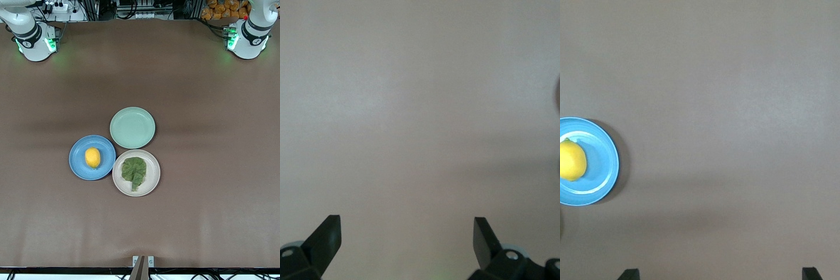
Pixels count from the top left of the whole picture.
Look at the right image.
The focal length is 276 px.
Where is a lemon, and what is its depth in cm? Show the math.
Position in the image: (569, 160)
Edge pixels: (560, 142), (578, 178)
Span in pixels = √((578 - 560)² + (178 - 142)²) = 40 px
Real span ≈ 8.1 cm
Depth = focal length · real span / span in pixels = 276 · 8.1 / 40 = 55.9 cm
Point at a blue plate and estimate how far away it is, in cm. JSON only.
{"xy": [596, 177], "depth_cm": 62.7}
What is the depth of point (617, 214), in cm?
64.7
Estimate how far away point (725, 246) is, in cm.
65.9
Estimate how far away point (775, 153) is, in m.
0.631
